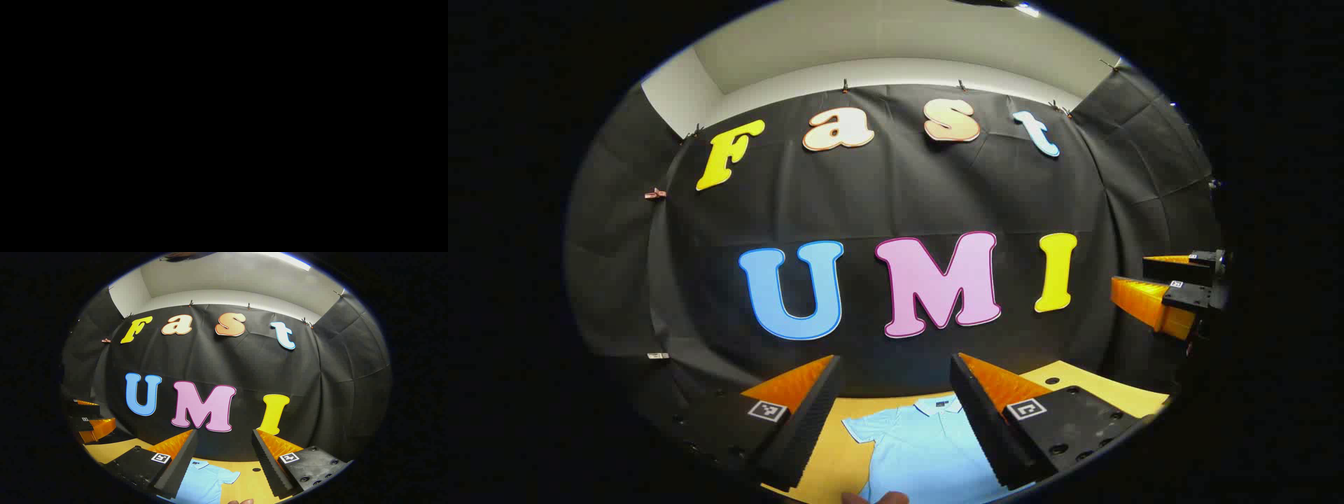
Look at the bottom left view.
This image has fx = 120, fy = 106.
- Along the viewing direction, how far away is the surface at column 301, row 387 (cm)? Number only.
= 62.1
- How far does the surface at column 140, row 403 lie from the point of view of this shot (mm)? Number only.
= 561
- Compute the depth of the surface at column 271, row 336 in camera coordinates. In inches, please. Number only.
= 27.2
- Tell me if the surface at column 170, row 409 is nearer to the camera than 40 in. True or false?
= True.
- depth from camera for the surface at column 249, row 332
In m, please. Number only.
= 0.685
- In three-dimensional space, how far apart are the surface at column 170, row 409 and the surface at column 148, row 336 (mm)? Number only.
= 604
